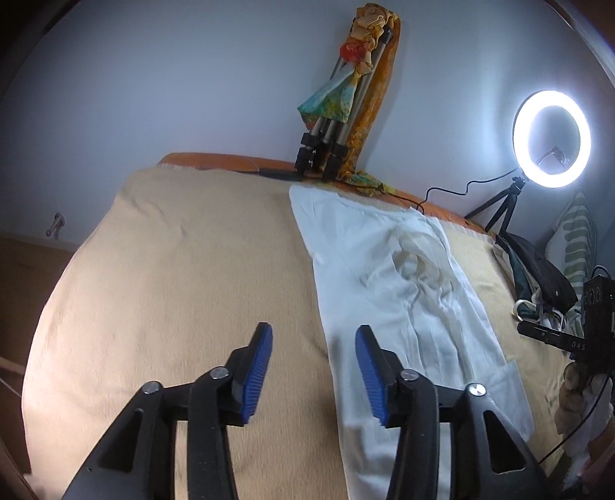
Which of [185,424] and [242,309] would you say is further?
[242,309]

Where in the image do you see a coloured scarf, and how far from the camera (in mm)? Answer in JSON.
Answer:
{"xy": [338, 115], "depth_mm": 305}

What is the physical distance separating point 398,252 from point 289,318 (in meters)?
0.150

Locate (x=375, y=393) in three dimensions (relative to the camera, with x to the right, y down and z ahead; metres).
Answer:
(0.025, 0.049, 0.077)

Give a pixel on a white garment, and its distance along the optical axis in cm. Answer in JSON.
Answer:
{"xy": [399, 308], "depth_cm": 22.4}

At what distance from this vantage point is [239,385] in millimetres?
69

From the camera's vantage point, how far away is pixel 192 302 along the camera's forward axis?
0.590 ft

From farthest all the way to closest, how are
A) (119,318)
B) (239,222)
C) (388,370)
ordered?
(239,222) > (119,318) > (388,370)

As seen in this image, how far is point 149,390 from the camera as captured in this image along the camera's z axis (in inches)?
2.39

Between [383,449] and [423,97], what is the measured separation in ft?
1.706

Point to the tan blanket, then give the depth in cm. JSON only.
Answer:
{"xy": [184, 292], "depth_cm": 18.3}

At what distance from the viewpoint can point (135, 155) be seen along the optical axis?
1.170 feet

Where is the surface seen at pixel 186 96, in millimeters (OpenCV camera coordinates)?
(-217, -301, 297)

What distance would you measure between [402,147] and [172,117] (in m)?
0.457

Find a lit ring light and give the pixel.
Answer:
[551, 139]

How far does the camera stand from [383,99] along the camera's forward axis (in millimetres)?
334

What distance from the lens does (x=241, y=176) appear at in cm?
32.5

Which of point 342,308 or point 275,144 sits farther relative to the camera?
point 275,144

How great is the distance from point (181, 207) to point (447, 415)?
30.6 cm

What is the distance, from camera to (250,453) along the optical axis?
0.115 m

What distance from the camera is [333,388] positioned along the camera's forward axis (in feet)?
0.538
